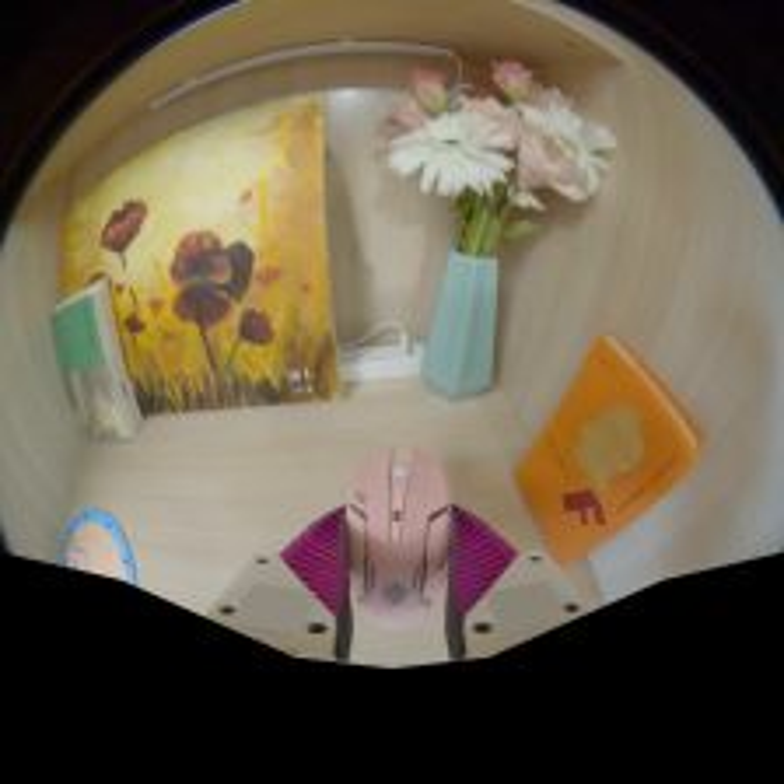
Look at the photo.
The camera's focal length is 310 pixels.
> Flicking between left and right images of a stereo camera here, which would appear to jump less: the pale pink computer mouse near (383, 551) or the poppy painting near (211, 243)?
The poppy painting
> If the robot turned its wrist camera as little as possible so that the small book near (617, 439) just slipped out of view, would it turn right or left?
Left
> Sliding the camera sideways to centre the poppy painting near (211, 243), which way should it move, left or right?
Left
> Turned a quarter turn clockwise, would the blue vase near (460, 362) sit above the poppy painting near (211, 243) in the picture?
No
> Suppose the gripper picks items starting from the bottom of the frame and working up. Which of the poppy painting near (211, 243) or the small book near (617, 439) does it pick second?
The poppy painting
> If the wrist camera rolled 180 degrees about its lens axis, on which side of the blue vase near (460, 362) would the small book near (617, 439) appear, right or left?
Left
